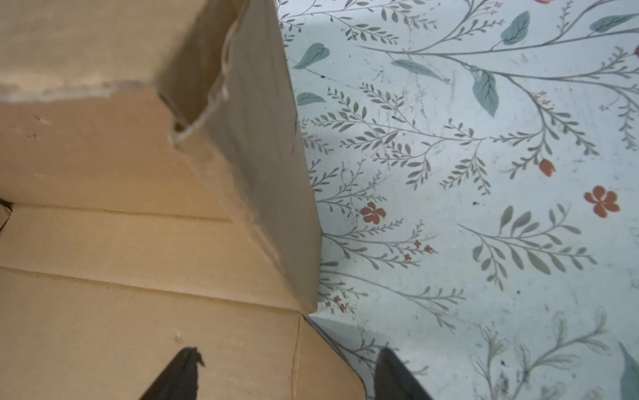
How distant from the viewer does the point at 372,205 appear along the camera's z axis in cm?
20.8

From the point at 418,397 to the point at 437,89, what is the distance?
20.2cm

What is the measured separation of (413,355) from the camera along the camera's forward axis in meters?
0.181

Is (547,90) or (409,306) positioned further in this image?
(547,90)

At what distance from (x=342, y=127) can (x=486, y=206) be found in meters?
0.105

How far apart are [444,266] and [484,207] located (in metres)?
0.043

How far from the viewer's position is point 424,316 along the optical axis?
186 millimetres

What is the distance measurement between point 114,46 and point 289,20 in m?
0.230

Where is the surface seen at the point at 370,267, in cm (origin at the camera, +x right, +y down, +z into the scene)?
(3.1, 4.0, 19.7)

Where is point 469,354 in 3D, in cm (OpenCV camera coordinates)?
(8.1, 7.9, 17.9)

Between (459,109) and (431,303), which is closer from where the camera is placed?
(431,303)

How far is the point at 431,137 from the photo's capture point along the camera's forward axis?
0.218 m

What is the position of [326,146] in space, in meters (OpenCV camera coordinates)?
(0.004, -0.037, 0.224)

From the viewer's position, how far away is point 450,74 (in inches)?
9.08

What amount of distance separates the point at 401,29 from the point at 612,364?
23.2cm

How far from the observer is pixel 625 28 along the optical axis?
0.741 ft

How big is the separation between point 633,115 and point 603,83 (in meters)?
0.025

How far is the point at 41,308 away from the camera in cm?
18.7

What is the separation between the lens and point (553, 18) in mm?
234

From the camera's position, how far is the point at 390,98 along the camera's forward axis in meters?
0.230
